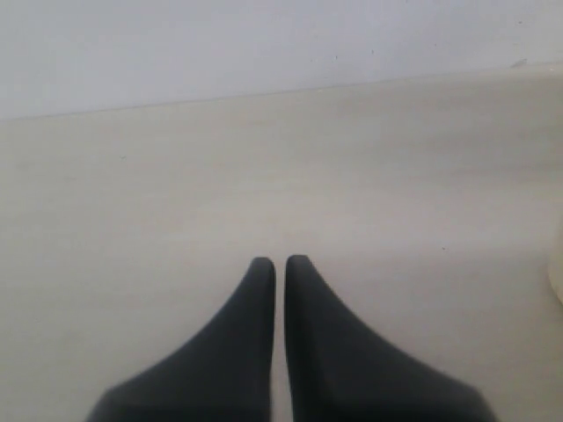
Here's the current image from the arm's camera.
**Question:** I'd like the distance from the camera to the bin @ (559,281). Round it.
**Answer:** ~31 cm

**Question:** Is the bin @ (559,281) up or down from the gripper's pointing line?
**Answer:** down

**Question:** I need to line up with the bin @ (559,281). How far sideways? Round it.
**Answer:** 20 cm to the right

